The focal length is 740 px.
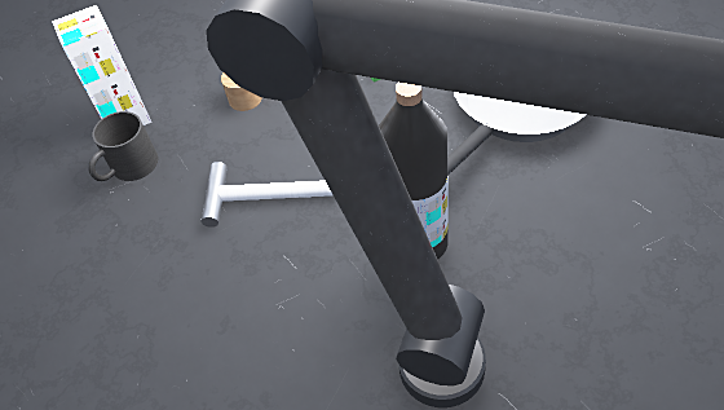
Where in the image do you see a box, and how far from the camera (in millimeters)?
[98, 64], 1169 millimeters

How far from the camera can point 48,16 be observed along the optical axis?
151.5 cm

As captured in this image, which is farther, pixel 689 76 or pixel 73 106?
pixel 73 106

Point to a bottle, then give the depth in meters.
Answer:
(420, 159), 0.879 meters

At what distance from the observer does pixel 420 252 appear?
742mm

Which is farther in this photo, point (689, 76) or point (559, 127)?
point (559, 127)

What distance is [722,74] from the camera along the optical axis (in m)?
0.480

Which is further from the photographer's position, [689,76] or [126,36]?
[126,36]

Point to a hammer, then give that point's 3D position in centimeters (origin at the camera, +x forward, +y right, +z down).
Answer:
(251, 192), at (114.8, -17.2, -2.0)

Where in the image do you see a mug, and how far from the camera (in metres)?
(127, 155), 1.173 metres

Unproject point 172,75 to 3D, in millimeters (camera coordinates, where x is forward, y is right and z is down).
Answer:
(1367, -350, -238)

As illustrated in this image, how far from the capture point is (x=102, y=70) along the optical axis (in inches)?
46.46

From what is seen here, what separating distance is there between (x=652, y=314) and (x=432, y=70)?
2.032 feet

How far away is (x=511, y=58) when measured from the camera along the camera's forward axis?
50.4 cm

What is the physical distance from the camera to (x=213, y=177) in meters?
1.169

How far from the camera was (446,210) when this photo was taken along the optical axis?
1.004 meters

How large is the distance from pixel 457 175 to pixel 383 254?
0.463 meters

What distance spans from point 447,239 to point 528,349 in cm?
19.9

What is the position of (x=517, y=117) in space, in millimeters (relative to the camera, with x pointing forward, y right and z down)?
(1215, 258, -145)

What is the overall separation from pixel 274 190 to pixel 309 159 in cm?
9.6

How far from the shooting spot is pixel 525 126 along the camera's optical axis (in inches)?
47.31
